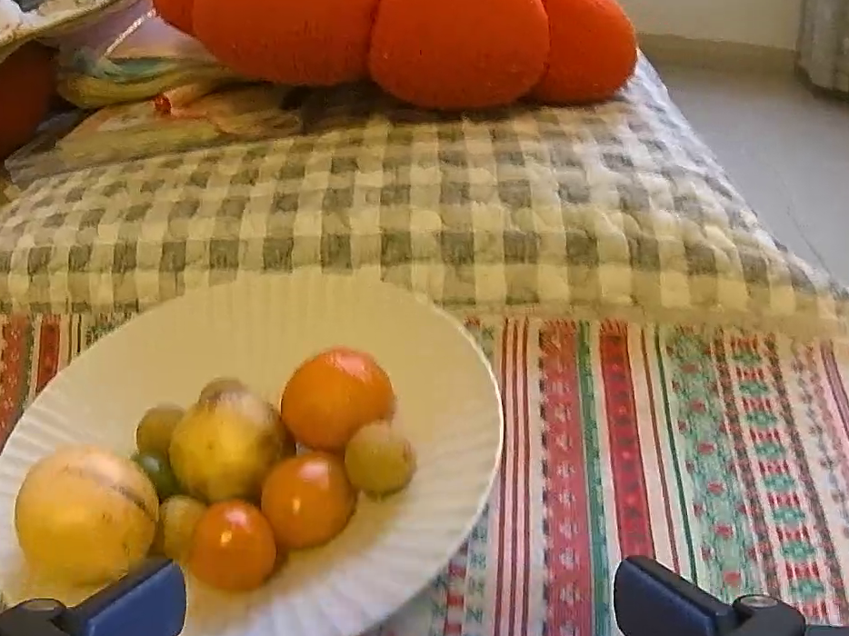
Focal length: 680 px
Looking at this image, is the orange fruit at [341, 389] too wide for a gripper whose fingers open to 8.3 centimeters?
No.
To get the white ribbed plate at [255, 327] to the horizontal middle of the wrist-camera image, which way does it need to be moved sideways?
Right.
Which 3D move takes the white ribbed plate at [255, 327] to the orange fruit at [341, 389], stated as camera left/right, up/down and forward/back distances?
Right: 4.8 centimeters, down: 3.2 centimeters, back: 7.0 centimeters.
